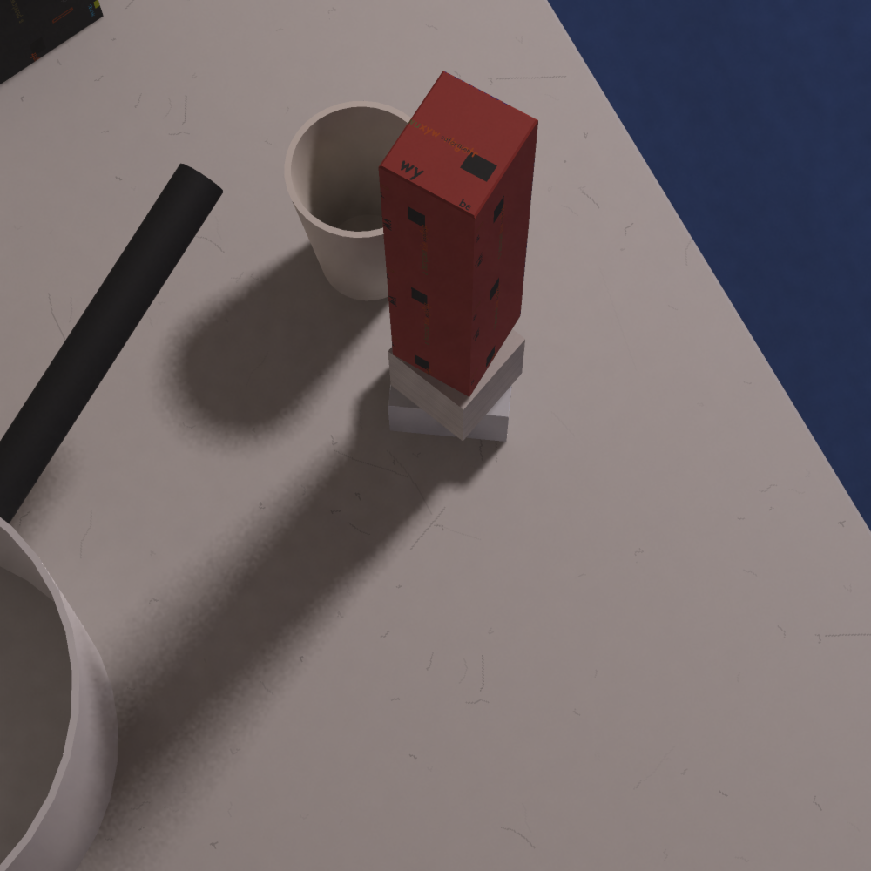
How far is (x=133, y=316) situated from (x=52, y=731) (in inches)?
8.00

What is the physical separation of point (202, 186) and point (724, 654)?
32.1 centimetres

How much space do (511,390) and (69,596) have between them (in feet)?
0.764

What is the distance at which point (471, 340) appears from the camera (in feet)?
2.594

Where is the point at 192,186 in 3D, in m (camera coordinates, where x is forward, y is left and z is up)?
(0.818, 0.103, 0.105)

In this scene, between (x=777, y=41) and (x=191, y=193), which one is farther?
(x=777, y=41)

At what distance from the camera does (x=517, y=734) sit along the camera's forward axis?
88.7 cm

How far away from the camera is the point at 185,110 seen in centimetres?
99.1

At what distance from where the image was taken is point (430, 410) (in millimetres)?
892

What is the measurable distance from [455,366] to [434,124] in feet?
0.524

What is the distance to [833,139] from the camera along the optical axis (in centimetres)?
120.6

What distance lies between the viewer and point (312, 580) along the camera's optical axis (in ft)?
2.989

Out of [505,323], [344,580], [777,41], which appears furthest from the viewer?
[777,41]

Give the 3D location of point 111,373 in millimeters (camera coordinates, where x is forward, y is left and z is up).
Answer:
(945, 158, 30)

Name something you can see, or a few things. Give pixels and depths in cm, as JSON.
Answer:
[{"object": "cup", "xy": [345, 192], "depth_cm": 94.4}]

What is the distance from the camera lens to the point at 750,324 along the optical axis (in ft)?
4.970

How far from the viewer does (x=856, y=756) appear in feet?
2.896

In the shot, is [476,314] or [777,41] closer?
[476,314]
